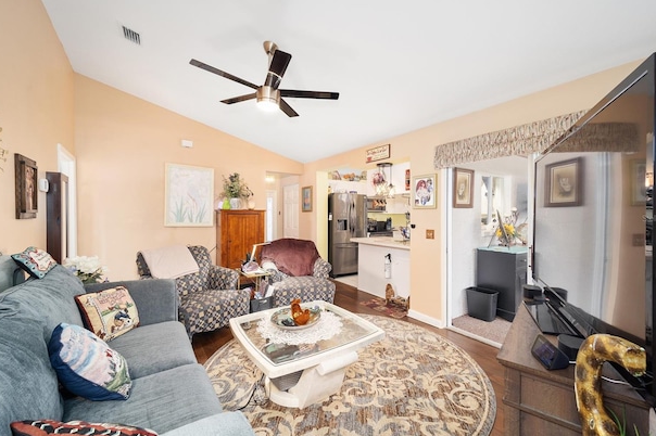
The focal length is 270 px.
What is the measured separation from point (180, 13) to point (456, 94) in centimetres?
241

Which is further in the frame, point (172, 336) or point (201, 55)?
point (201, 55)

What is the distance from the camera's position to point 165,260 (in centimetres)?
292

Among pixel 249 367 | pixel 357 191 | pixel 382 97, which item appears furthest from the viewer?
pixel 357 191

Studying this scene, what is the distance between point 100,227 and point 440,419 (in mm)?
4534

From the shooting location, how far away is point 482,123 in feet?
8.88

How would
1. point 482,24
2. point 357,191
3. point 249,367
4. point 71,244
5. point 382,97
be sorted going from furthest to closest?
1. point 357,191
2. point 71,244
3. point 382,97
4. point 249,367
5. point 482,24

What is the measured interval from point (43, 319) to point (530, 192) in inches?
132

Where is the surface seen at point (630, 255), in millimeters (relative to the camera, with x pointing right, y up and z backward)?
(921, -114, -816)

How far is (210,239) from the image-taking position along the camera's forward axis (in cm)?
464

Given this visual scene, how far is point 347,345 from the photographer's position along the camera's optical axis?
67.8 inches

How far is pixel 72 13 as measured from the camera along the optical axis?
7.95 feet

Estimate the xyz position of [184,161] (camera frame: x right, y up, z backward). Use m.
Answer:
(-2.29, 0.91, -4.43)

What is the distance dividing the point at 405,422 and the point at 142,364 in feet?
5.05

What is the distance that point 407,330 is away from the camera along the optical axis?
297 cm

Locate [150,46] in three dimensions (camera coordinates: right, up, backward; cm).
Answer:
(-170, 165, -266)

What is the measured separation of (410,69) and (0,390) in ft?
9.12

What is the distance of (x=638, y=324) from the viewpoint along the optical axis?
2.50ft

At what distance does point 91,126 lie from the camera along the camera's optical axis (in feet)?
12.3

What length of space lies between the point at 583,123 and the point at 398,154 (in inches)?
100

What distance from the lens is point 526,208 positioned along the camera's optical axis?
3.77 m

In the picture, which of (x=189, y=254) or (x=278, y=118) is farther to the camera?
(x=278, y=118)

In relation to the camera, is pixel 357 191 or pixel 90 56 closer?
pixel 90 56
